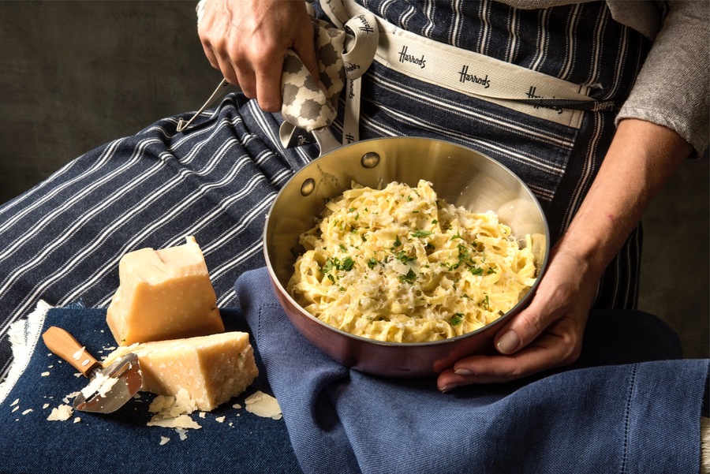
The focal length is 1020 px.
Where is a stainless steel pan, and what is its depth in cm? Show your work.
Pixel: (379, 171)
Endpoints: (278, 296), (514, 176)
Size in pixels = √((514 - 278)² + (296 - 176)²) = 265 px
Actual size ≈ 23.7 cm
Distance = focal length × actual size / size in pixels = 1020 × 23.7 / 265 = 91.2 cm
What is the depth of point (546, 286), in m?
0.82
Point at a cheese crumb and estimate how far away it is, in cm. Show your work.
Pixel: (173, 411)
Endpoints: (148, 410), (196, 409)
Size in pixels = √((196 - 148)² + (410 - 409)²) = 48 px
Actual size ≈ 3.8 cm
Distance = focal length × actual size / size in pixels = 1020 × 3.8 / 48 = 80.8 cm
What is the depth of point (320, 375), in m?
0.81
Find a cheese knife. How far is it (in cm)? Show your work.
Pixel: (99, 376)
Endpoints: (44, 332), (129, 399)
Size in pixels = √((129 - 44)² + (399 - 332)²) = 108 px
Actual size ≈ 8.6 cm
Distance = focal length × actual size / size in pixels = 1020 × 8.6 / 108 = 81.2 cm
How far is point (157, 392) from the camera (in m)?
0.82
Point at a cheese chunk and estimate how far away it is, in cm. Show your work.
Pixel: (196, 366)
Endpoints: (102, 361), (257, 369)
Size in pixels = √((257 - 102)² + (369 - 361)²) = 155 px
Actual size ≈ 12.3 cm
Distance = focal length × actual size / size in pixels = 1020 × 12.3 / 155 = 80.9 cm
